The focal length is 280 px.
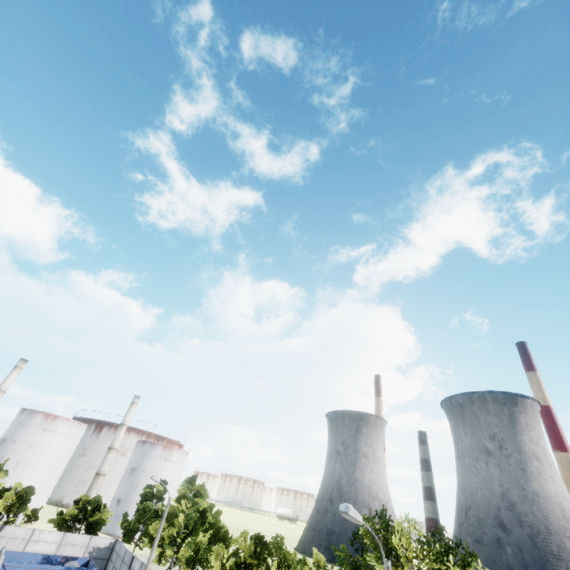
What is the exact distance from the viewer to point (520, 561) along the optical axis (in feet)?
183

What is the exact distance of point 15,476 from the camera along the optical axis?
5138cm

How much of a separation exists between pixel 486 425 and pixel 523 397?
41.3 ft

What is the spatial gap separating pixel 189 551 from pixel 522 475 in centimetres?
7666

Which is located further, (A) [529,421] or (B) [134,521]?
(A) [529,421]

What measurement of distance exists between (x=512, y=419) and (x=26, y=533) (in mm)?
96557

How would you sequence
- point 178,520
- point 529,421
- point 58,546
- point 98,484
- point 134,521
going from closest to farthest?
point 178,520, point 58,546, point 134,521, point 98,484, point 529,421

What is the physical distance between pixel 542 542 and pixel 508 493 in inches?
343

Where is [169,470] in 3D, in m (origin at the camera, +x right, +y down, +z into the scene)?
(-26.71, 43.00, 66.00)

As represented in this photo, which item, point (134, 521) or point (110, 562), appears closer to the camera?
point (110, 562)

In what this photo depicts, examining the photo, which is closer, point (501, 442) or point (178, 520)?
point (178, 520)

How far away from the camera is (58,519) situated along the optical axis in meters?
35.8

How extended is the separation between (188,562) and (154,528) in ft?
18.1

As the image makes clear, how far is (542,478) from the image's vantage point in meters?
65.1

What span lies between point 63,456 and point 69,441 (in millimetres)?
2733

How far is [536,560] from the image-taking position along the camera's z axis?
2172 inches

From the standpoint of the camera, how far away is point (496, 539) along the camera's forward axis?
6031 cm

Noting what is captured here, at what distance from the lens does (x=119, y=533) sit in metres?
57.4

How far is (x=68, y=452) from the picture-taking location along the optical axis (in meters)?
58.9

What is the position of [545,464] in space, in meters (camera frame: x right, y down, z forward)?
(61.76, 42.54, 67.56)

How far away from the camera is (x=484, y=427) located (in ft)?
245

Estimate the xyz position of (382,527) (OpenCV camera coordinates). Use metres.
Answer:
(4.98, 12.39, 14.55)

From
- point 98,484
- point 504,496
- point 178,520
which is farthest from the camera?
point 504,496
